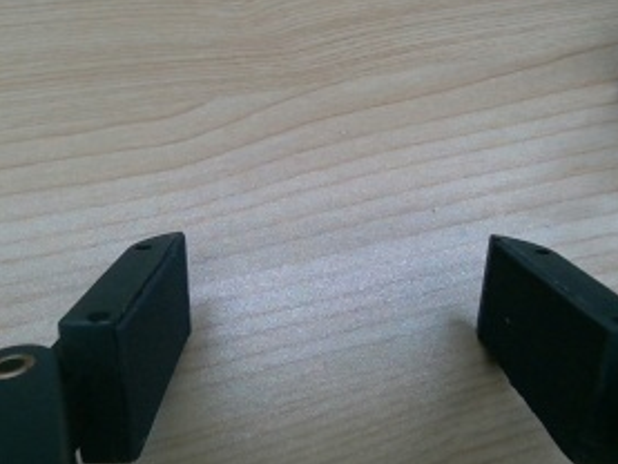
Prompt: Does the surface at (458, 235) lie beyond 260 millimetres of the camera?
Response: No.

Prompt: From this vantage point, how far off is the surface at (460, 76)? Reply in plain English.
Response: About 152 millimetres.

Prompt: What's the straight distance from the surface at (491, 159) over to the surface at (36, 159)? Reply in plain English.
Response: My estimate is 125 millimetres.

